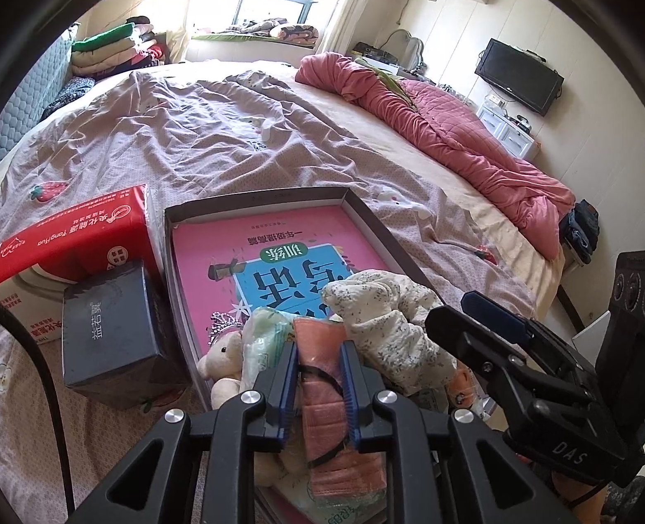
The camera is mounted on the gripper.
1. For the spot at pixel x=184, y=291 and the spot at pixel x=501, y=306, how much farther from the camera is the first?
4.4 cm more distance.
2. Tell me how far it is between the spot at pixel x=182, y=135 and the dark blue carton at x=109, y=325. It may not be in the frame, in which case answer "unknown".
That's roughly 39.7 cm.
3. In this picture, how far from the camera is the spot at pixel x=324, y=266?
25.6 cm or so.
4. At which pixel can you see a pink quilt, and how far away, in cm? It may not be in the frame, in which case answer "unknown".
x=447, y=119, 72.1 cm
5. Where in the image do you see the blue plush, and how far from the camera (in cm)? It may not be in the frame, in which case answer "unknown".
unknown
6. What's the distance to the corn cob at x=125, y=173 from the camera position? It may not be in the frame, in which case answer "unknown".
unknown
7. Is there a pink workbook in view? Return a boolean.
True
